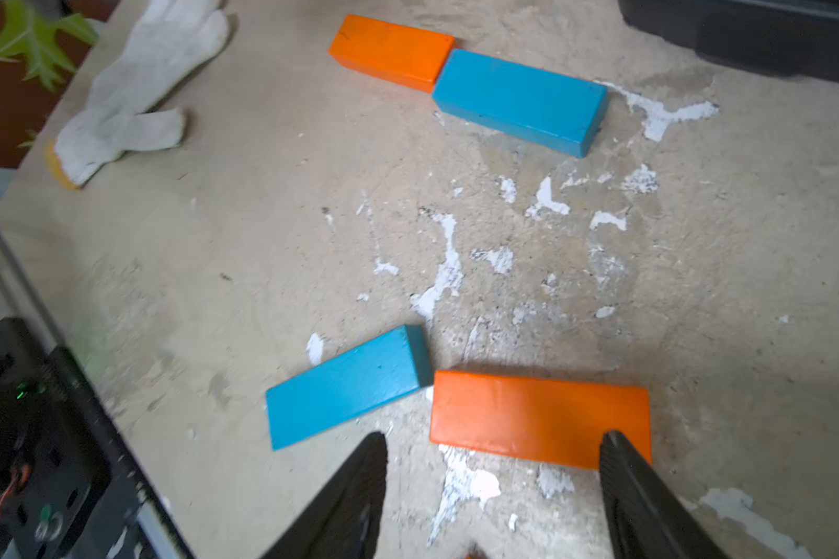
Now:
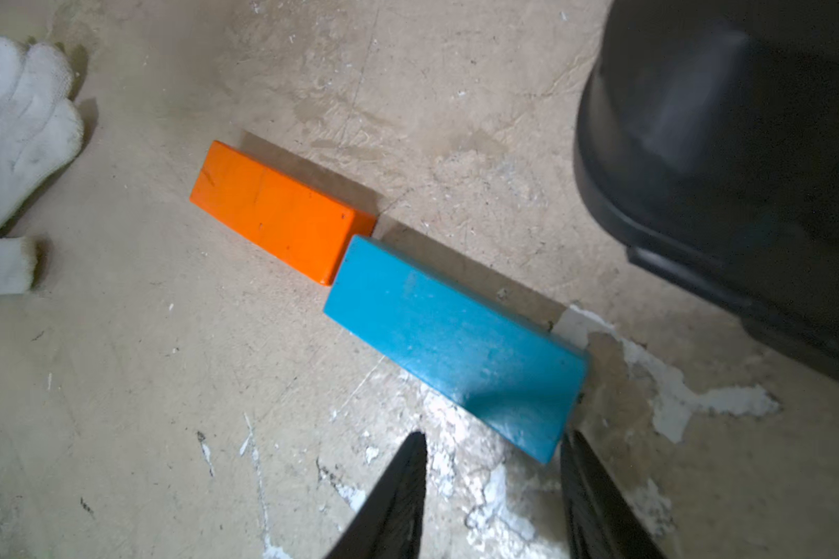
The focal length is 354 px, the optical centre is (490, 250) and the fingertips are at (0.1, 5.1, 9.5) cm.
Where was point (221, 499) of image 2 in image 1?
[341, 245]
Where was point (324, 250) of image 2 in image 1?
[431, 62]
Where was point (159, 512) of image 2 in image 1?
[289, 265]
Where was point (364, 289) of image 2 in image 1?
[463, 76]
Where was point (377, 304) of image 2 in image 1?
[471, 83]
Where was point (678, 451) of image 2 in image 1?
[660, 144]
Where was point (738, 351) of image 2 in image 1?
[696, 86]
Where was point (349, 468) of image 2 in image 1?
[440, 203]
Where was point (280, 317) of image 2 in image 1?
[389, 125]
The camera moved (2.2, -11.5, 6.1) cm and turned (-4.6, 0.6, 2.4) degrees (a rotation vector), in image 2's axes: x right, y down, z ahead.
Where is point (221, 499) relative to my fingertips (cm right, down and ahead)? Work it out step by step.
Match in image 1: (341, 245)
Lens distortion: small
Without the rotation = (341, 245) rotated by (4.6, -0.6, -2.4) degrees = (335, 223)
Shift in y = 223 - 499 = -276 px
Pixels from centre = 223 - 250 = -27 px
Depth = (focal length · move down - pixels from centre · move ahead) / shift = (354 · (-11.5) - (-27) · 6.1) / (-276) = (-4071 - (-164.7)) / (-276) = -3906.3 / (-276) = 14.2 cm
Right of the camera ≈ -10.9 cm
Down from the camera ≈ 9.4 cm
From the fingertips = (right, down, depth) - fingertips = (-10.9, 9.4, 14.2) - (0.1, 5.1, 9.5) = (-11.0, 4.3, 4.7) cm
Between the fingers? no
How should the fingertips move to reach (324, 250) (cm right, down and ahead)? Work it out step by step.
Match in image 1: (431, 62)
Lens distortion: small, but non-square pixels can throw off triangulation
Depth by eye ≈ 13.1 cm
Right of the camera = (x - centre x) · depth / focal length = (324 - 490) · 13.1 / 354 = -6.1 cm
Down from the camera = (y - centre y) · depth / focal length = (250 - 250) · 13.1 / 354 = 0.0 cm
From the fingertips = (right, down, depth) - fingertips = (-6.1, 0.0, 13.1) - (0.1, 5.1, 9.5) = (-6.2, -5.1, 3.6) cm
Between the fingers? no
